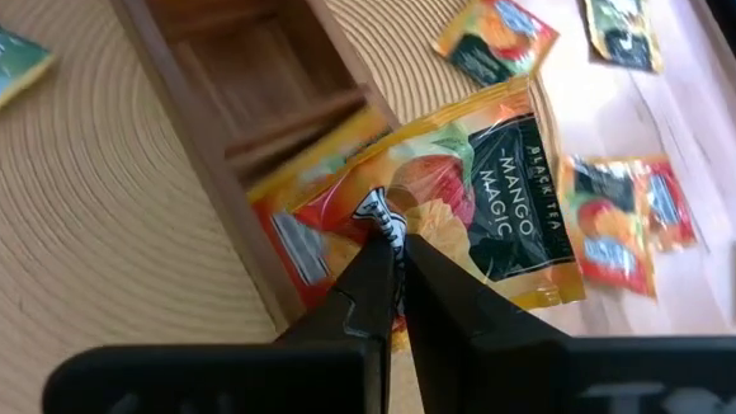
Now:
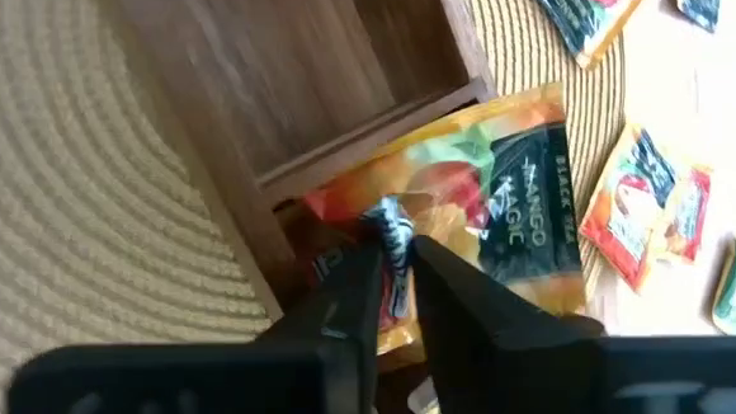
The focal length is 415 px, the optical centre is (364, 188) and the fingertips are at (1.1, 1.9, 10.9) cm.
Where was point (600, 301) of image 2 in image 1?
[598, 305]
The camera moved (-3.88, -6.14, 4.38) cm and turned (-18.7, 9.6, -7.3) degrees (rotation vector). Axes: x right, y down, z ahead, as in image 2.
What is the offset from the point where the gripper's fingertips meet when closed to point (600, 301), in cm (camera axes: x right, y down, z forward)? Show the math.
In image 1: (598, 305)
Lens distortion: small
Without the rotation = (598, 305) rotated by (18.7, -9.6, 7.3) degrees = (499, 185)
Parallax in y = 185 − 301 = -116 px
Pixels from centre = 185 − 188 = -3 px
Depth = (focal length × move down − pixels from centre × move ahead) / parallax = (415 × (-6.14) − (-3) × 4.38) / (-116) = (-2548.1 − (-13.14)) / (-116) = -2534.96 / (-116) = 21.9 cm
Right of the camera ≈ 12.6 cm
Down from the camera ≈ 6.0 cm
Offset = (right, down, depth) − fingertips = (12.6, 6.0, 21.9) − (1.1, 1.9, 10.9) = (11.5, 4.1, 11.0) cm
If I closed now, would that point be between the fingertips? no
